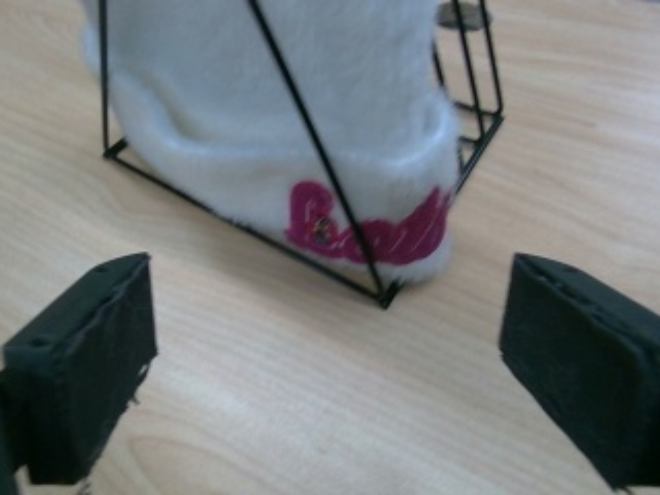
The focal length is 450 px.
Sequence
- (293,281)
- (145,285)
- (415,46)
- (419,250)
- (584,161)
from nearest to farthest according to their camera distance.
(145,285)
(415,46)
(419,250)
(293,281)
(584,161)

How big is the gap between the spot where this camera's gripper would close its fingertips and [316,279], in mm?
106

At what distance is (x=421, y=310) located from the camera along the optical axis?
210 mm

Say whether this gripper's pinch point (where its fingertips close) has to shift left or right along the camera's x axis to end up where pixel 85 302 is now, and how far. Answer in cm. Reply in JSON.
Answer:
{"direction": "left", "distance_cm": 4.0}

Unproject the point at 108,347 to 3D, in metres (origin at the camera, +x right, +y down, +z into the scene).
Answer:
(-0.037, 0.017, 0.072)

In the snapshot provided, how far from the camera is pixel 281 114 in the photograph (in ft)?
0.559

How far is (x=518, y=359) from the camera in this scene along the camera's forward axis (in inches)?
3.49

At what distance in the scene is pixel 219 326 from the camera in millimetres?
201

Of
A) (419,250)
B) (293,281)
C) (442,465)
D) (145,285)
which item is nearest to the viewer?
(145,285)

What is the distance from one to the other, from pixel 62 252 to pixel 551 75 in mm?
333

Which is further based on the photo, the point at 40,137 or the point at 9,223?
the point at 40,137

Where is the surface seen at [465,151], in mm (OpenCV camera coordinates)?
(79, -57, 273)

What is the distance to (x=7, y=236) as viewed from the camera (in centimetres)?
22.7

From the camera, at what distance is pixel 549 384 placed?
0.083 meters

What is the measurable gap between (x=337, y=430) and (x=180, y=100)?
15.3cm

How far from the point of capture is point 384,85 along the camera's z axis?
143mm

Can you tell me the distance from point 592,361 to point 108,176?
25.8 centimetres

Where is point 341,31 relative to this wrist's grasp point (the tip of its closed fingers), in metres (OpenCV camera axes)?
(0.005, -0.073, 0.022)

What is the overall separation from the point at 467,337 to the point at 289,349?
7.8 centimetres

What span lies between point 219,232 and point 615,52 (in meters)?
0.314

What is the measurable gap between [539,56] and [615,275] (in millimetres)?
189

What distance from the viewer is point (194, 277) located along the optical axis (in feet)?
0.708

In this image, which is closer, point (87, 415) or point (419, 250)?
point (87, 415)

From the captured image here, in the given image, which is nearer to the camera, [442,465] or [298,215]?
[442,465]

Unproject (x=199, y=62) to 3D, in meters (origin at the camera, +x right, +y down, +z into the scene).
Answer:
(-0.053, -0.075, 0.177)

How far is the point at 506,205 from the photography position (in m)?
0.249

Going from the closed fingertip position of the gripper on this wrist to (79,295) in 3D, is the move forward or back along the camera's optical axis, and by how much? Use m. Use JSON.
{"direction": "back", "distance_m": 0.039}
